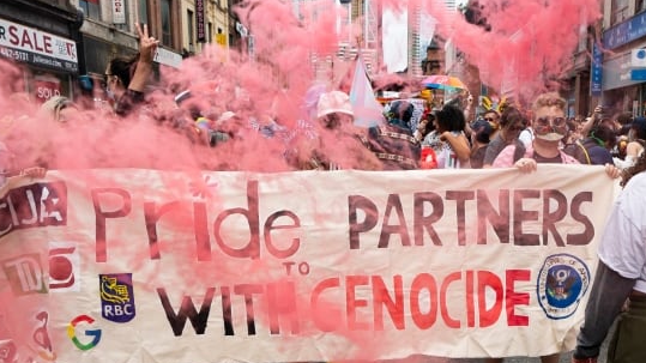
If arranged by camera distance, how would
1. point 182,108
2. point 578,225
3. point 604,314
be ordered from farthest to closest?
point 182,108 > point 578,225 > point 604,314

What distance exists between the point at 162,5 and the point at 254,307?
2595 cm

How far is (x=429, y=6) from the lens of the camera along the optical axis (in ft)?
21.7

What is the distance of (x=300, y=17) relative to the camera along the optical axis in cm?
667

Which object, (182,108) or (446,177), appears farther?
(182,108)

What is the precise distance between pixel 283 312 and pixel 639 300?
1989mm

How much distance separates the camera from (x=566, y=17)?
5.73 m

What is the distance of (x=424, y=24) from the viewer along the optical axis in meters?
6.80

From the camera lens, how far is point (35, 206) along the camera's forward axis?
3352 mm

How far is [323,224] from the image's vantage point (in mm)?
3282

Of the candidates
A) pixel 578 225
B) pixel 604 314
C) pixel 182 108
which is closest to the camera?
pixel 604 314

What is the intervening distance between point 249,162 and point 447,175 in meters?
1.41

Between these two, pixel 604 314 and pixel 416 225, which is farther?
pixel 416 225

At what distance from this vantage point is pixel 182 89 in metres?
5.92

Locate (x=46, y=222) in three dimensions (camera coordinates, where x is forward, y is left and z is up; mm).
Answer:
(3352, 1720, -252)

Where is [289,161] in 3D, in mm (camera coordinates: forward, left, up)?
(3729, 235, 147)

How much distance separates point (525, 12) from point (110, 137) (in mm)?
4729

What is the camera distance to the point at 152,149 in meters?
3.57

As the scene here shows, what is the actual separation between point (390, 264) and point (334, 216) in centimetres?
46

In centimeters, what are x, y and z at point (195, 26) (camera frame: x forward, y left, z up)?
(2969, 714, 875)

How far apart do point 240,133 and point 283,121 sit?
0.41 metres

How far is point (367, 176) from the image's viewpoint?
3292 mm

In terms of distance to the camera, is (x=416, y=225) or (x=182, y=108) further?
(x=182, y=108)
